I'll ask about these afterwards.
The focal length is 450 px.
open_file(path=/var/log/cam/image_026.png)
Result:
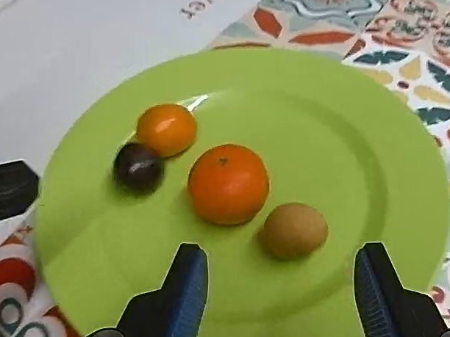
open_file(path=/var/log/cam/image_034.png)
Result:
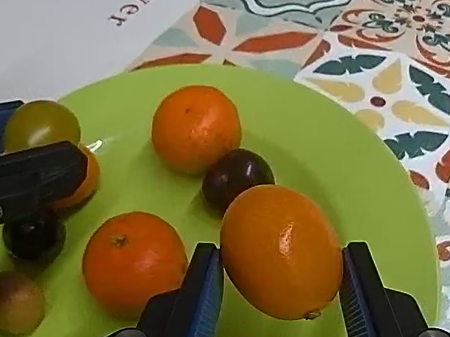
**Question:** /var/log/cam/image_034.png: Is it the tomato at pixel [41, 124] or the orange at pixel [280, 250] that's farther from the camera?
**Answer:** The tomato.

